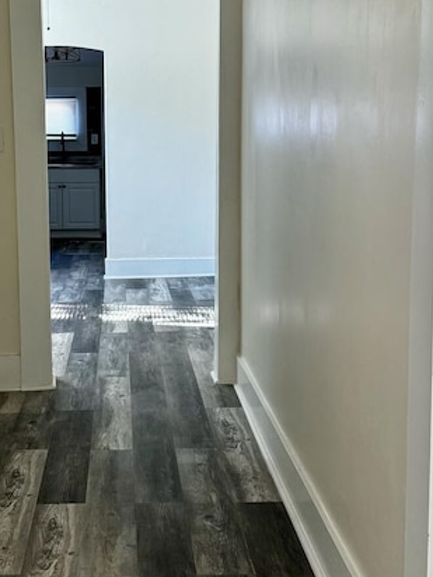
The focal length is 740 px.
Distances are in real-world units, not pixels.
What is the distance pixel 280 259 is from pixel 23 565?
1332mm

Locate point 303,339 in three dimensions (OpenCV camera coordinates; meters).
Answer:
(0.27, 0.16, 2.43)

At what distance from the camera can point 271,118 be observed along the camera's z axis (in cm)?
282

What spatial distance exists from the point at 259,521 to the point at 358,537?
2.22 ft

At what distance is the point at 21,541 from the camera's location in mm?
2375

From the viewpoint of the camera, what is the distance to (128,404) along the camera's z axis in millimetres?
3583

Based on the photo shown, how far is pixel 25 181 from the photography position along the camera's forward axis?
353cm

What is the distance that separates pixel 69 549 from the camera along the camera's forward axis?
7.67 feet

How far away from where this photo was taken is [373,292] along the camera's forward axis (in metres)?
1.74

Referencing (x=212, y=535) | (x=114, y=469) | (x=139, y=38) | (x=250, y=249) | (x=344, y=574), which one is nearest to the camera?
(x=344, y=574)

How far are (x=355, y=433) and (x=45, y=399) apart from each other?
6.81ft

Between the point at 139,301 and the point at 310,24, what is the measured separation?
12.0 feet

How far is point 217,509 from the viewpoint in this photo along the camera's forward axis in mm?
2623

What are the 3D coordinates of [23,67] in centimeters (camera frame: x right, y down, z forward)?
(-93, -106, 340)

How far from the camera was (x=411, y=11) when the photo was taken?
4.69 feet

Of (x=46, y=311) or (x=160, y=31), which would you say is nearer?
(x=46, y=311)

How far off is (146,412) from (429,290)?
228 cm

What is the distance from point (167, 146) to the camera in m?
6.26

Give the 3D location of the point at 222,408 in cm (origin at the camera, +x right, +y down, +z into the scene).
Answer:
(2, 56, 357)

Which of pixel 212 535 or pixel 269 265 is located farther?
pixel 269 265

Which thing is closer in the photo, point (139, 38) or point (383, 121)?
point (383, 121)

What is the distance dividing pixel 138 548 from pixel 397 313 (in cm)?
124

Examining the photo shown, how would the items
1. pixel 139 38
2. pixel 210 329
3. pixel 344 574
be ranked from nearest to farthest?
pixel 344 574 < pixel 210 329 < pixel 139 38
